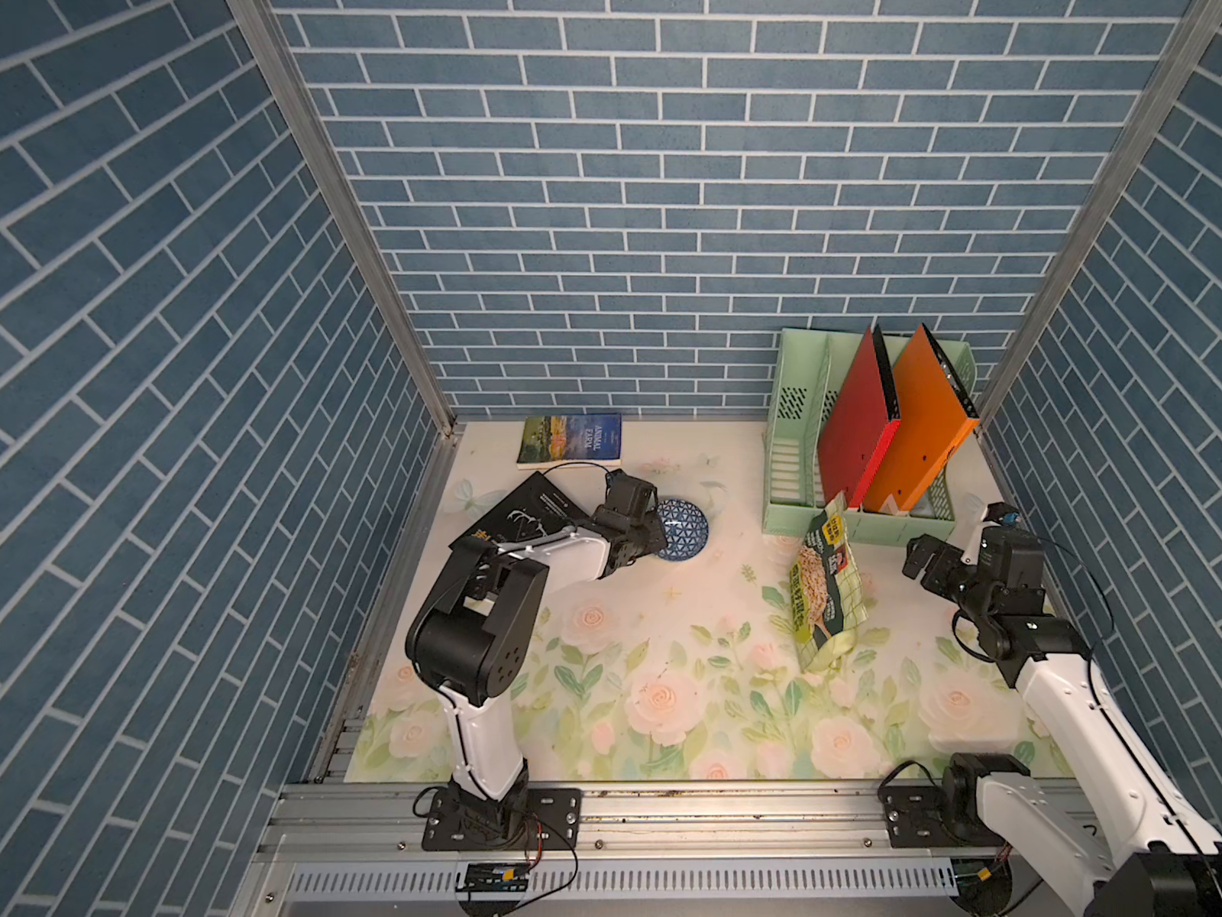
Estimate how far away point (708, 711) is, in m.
0.844
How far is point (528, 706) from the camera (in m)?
0.847
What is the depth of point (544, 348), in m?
1.128
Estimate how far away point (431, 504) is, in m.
1.109
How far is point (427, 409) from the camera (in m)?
1.205
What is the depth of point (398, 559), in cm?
106.5
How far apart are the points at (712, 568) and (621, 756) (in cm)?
33.7
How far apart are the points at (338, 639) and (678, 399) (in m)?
0.760
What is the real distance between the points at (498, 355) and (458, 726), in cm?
77.2
